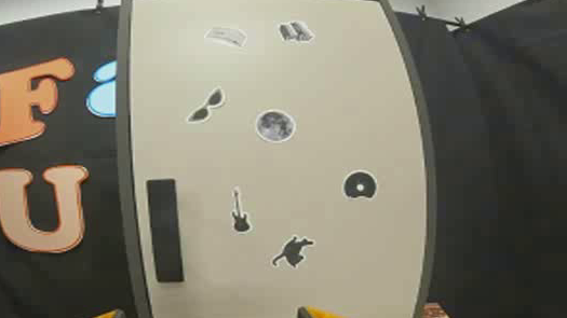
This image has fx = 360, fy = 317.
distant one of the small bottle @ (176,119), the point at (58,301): Not in the image.
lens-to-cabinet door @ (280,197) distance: 40.0 centimetres.
